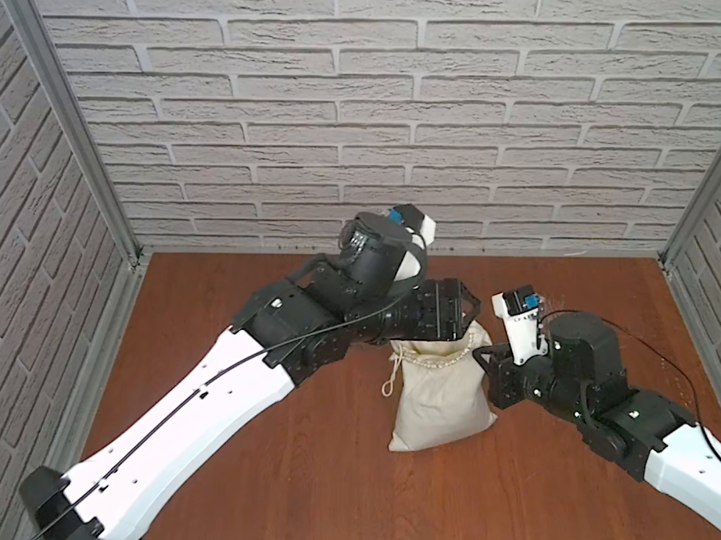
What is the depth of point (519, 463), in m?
0.936
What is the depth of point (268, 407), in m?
0.486
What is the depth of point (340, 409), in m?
0.993
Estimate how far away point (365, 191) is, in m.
1.141
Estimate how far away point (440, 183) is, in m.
1.126
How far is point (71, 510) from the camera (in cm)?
40.5
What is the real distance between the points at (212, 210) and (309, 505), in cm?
64.1
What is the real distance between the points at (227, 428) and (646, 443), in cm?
38.8
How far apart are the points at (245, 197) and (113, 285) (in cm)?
34.8
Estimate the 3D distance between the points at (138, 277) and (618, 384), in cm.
98.5
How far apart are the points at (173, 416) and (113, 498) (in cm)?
7.0
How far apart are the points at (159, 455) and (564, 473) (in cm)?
70.1
